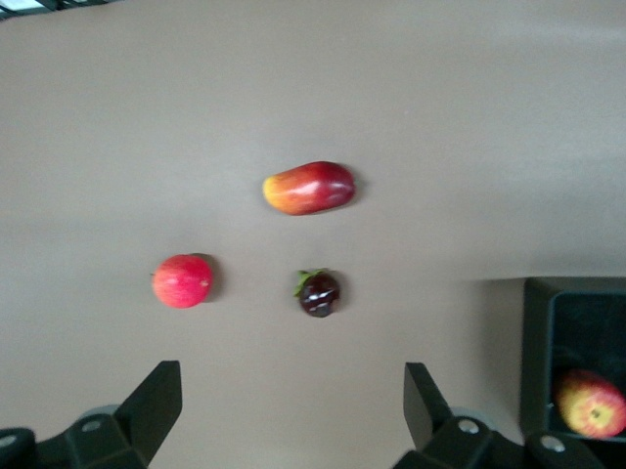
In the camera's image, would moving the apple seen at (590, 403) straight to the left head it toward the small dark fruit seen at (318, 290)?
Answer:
Yes.
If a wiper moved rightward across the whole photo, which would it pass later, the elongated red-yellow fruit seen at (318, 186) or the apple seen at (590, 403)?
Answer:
The apple.
